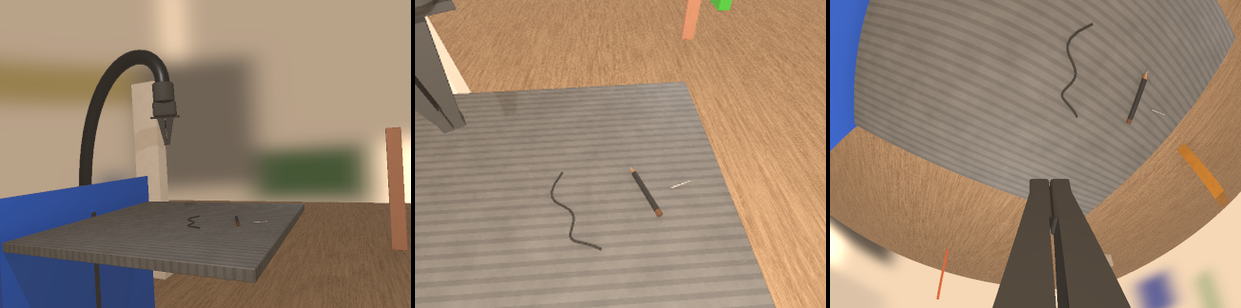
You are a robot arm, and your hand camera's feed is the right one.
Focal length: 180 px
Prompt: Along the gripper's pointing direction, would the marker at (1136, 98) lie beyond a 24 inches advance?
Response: no

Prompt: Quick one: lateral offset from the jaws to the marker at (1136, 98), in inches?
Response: right 8.4 inches

